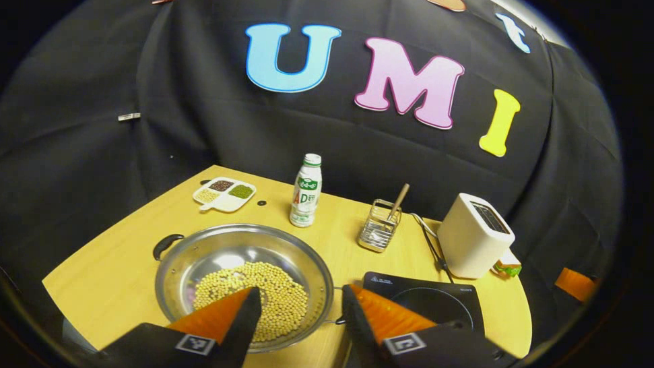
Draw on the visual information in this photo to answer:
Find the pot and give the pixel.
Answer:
[244,285]

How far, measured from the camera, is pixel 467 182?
757mm

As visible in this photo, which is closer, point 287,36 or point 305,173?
point 305,173

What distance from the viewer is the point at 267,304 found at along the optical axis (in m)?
0.300

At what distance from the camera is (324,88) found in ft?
2.188

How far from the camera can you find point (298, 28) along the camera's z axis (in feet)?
1.848

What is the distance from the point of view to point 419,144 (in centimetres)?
72.4

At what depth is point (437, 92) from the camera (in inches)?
25.12

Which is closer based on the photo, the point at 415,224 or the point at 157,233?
the point at 157,233

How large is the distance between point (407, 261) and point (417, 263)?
0.028m

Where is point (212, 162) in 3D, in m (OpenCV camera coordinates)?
(-0.457, -0.102, 0.776)

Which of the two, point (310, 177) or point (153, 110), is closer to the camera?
point (310, 177)

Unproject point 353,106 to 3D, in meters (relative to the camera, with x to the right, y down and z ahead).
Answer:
(0.098, -0.297, 0.691)

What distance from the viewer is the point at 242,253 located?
1.222ft

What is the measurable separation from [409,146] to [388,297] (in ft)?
1.940

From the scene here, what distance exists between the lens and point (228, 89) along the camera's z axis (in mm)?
662

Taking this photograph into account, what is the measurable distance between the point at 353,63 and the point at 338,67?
57 mm

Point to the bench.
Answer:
(103, 281)

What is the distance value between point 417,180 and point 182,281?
2.633 ft
